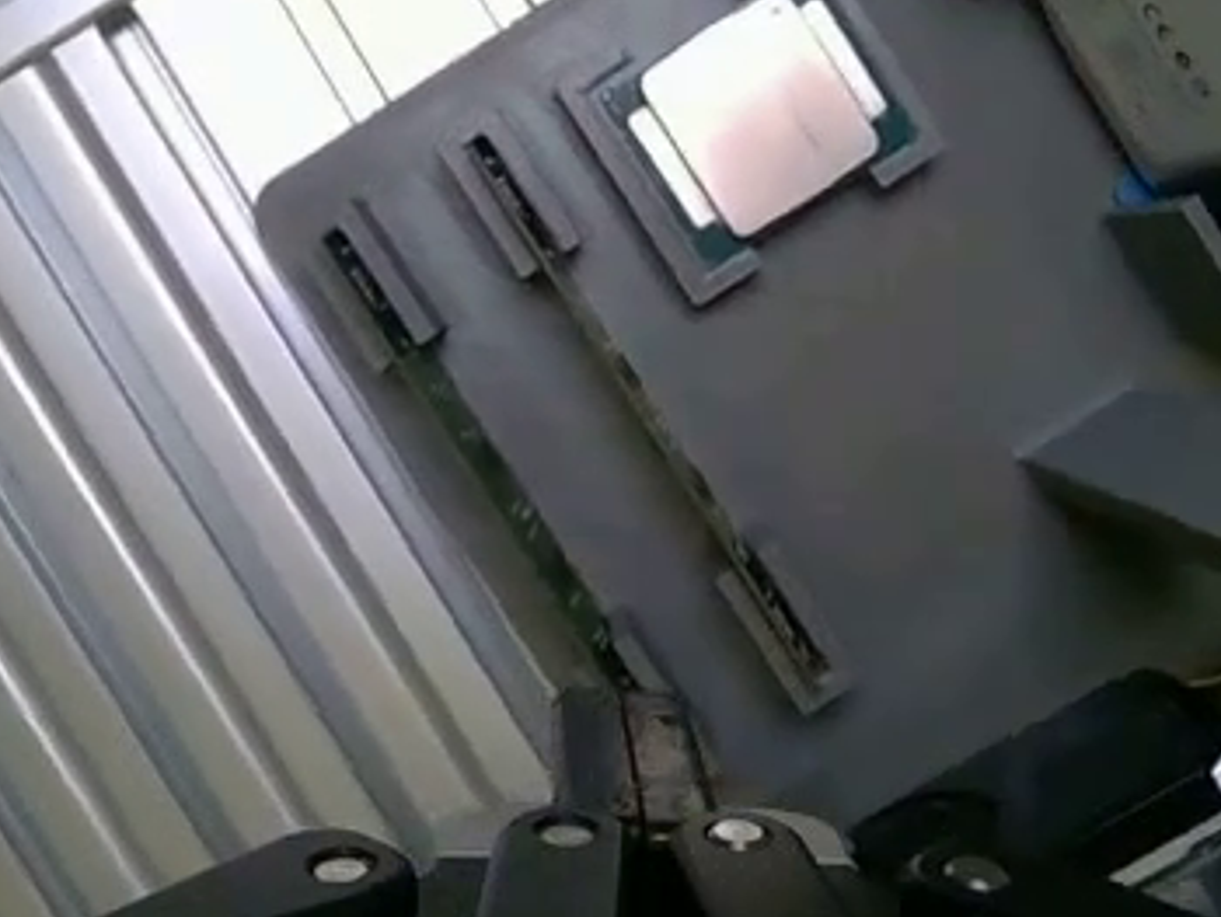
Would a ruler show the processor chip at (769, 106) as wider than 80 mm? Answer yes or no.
no

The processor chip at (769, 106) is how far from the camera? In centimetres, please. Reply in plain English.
The distance between the lens and the processor chip at (769, 106) is 29.1 cm.

